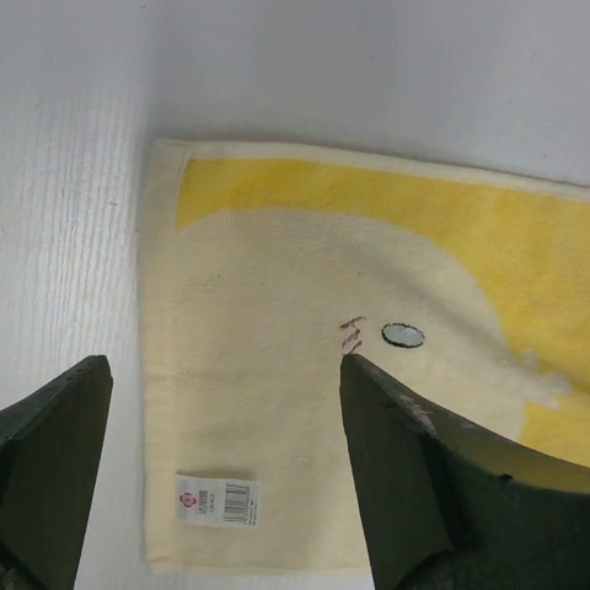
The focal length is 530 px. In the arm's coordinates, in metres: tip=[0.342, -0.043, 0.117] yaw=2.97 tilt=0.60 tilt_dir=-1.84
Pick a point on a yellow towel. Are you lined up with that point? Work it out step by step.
Yellow towel: at (535, 295)
Going straight down, the gripper lands at: (211, 271)
Gap right in the image ~ 0.165 m
Gap up in the image ~ -0.018 m
Image right, in the arm's axes = (cos(yaw), sin(yaw)) = (cos(2.97), sin(2.97)) = (-0.985, 0.171)
Image up, in the arm's axes = (-sin(yaw), cos(yaw)) = (-0.171, -0.985)
Move = gap right * image right + gap up * image up = 0.165 * (-0.985, 0.171) + (-0.018) * (-0.171, -0.985) = (-0.159, 0.046) m
Target = tip + move = (0.342, -0.043) + (-0.159, 0.046) = (0.183, 0.003) m
Length of the move = sqrt((-0.159)**2 + 0.046**2) = 0.166 m
Lined up (within 0.02 m)? 0.166 >= 0.02, so no
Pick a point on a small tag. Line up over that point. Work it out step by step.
Small tag: at (216, 503)
Going straight down, the gripper lands at: (211, 271)
Gap right in the image ~ 0.000 m
Gap up in the image ~ -0.135 m
Image right, in the arm's axes = (cos(yaw), sin(yaw)) = (cos(2.97), sin(2.97)) = (-0.985, 0.171)
Image up, in the arm's axes = (-sin(yaw), cos(yaw)) = (-0.171, -0.985)
Move = gap right * image right + gap up * image up = 0.000 * (-0.985, 0.171) + (-0.135) * (-0.171, -0.985) = (0.023, 0.133) m
Target = tip + move = (0.342, -0.043) + (0.023, 0.133) = (0.365, 0.090) m
Length of the move = sqrt(0.023**2 + 0.133**2) = 0.135 m
Already lined up (within 0.02 m)? 0.135 >= 0.02, so no
